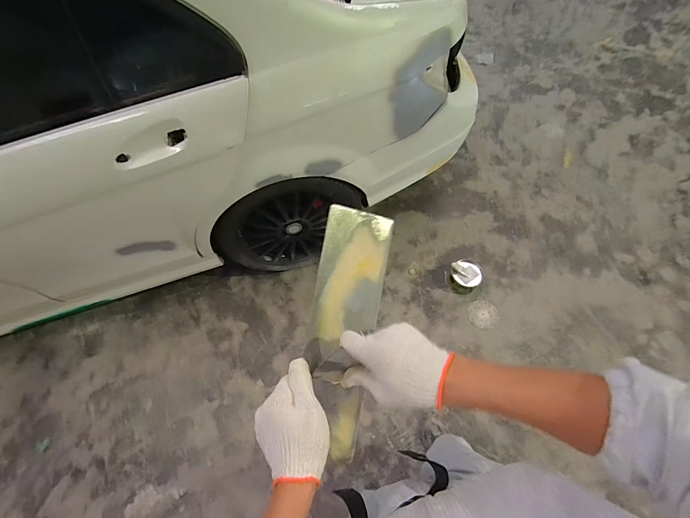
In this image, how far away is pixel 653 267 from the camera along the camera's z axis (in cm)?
156.8

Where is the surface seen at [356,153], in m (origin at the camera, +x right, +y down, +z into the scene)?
(0.044, -0.393, 1.189)

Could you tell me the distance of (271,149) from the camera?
1056 millimetres

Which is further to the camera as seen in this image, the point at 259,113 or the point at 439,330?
the point at 439,330

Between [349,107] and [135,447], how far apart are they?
1.584 m

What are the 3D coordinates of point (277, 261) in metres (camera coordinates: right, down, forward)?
(-0.323, 0.010, 1.523)

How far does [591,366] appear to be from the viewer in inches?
54.20

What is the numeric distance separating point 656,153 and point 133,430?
120.39 inches

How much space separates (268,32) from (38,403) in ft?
5.958

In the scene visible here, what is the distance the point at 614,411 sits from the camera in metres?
0.294

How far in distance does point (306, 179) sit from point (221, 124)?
352mm

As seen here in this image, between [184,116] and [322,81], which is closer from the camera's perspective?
[184,116]

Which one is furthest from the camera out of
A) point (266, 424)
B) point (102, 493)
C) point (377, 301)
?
point (102, 493)

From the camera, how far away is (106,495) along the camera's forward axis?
4.110ft

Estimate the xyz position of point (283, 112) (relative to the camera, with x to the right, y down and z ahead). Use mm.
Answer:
(-231, -548, 1198)

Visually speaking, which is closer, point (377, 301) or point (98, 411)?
point (377, 301)

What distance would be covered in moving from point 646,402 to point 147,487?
162.0 cm

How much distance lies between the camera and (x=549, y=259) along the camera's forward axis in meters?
1.614

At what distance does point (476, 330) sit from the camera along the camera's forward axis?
4.864 feet

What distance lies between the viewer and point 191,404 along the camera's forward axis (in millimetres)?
1399

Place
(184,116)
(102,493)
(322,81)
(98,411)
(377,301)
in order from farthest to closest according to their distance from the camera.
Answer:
(98,411) > (102,493) > (322,81) > (184,116) > (377,301)

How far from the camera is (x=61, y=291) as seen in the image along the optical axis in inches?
50.73

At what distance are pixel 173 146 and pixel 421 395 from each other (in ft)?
3.207
